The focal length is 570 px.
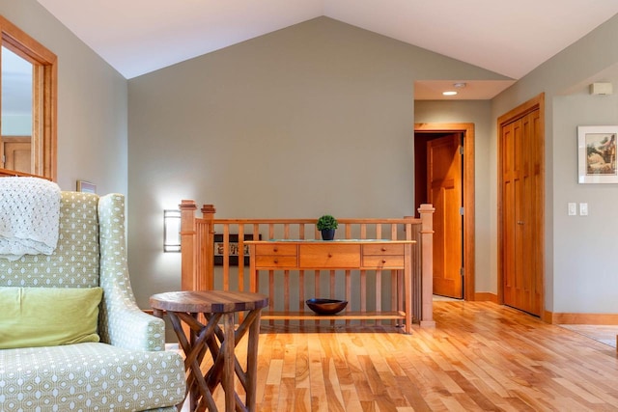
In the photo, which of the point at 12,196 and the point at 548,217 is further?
the point at 548,217

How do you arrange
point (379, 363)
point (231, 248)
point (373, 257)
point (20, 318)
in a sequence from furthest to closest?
point (231, 248), point (373, 257), point (379, 363), point (20, 318)

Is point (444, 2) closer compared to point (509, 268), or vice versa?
point (444, 2)

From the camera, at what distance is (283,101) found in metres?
6.04

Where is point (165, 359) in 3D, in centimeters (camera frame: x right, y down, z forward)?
(-50, 54, 199)

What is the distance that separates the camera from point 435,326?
508cm

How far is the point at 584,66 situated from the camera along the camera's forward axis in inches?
180

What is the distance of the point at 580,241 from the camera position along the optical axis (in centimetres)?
510

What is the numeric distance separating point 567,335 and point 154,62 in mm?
4599

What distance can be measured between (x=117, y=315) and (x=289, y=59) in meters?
4.28

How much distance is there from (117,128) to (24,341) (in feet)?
12.4

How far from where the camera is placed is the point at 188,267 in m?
4.17

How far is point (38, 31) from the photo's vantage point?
3.91 meters

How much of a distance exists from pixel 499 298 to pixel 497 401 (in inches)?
150

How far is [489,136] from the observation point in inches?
268

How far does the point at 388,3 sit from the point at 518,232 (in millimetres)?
2729

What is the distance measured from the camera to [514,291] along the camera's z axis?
6.13 metres

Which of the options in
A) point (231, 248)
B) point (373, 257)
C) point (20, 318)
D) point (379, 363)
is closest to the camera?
point (20, 318)

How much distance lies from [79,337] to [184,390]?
0.56 meters

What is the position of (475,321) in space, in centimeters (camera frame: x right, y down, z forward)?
(157, 109, 535)

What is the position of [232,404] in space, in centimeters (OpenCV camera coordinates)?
(-31, 79, 227)

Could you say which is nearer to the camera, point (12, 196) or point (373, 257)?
point (12, 196)

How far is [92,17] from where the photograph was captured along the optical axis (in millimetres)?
4340
